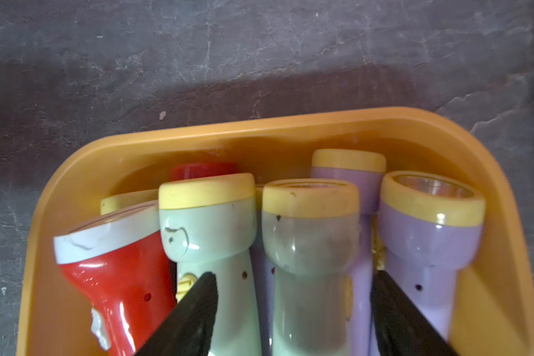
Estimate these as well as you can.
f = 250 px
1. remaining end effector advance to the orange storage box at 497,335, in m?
0.006 m
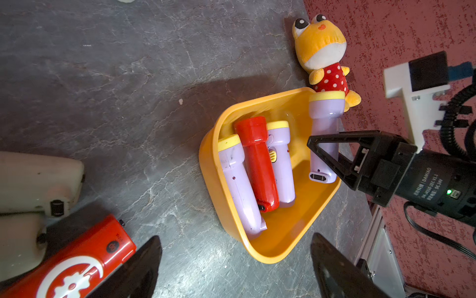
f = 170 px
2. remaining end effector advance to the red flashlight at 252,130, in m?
0.140 m
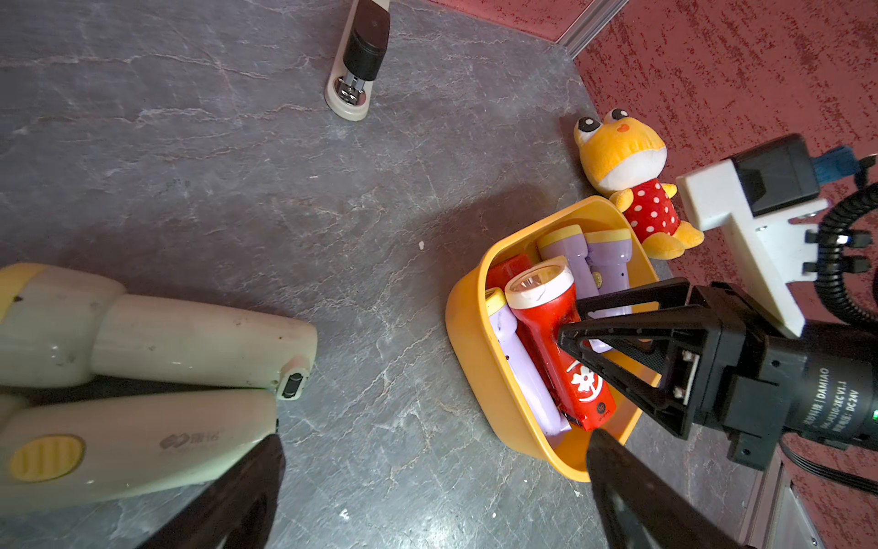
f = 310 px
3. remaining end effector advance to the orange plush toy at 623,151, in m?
0.349 m
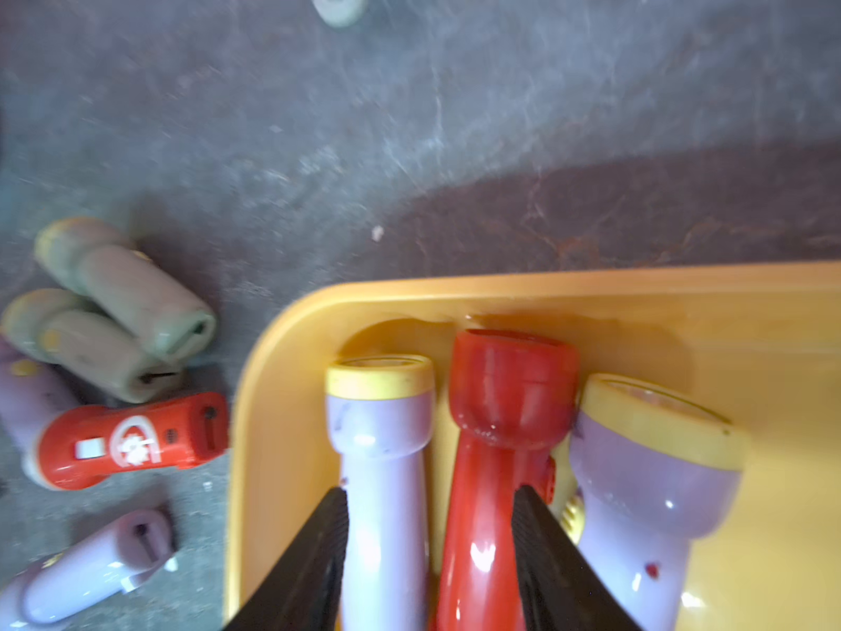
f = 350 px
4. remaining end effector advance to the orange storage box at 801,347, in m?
0.041 m
